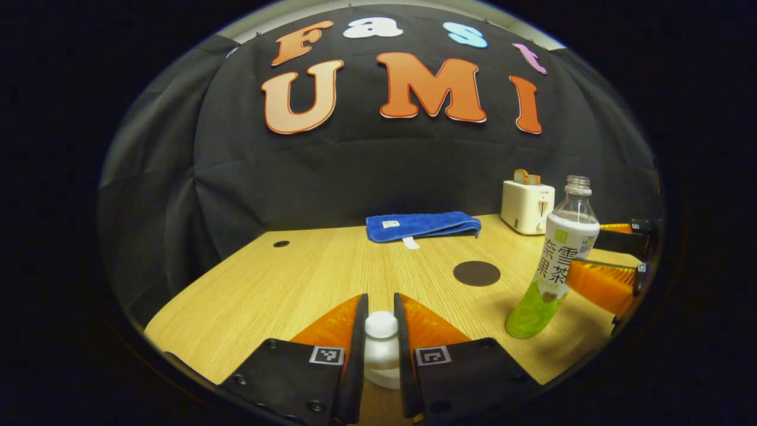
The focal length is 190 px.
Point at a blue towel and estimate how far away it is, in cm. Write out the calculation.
Pixel: (390, 226)
Opposite edges: (366, 229), (480, 221)
Span in pixels = √((480 − 366)² + (229 − 221)²) = 114 px
True span ≈ 36.5 cm
Distance = focal length × true span / span in pixels = 190 × 36.5 / 114 = 60.8 cm
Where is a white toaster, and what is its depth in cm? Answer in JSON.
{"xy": [527, 199], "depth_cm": 40.7}
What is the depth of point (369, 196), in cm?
65.7
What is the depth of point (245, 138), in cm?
53.9
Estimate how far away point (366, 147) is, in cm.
58.7
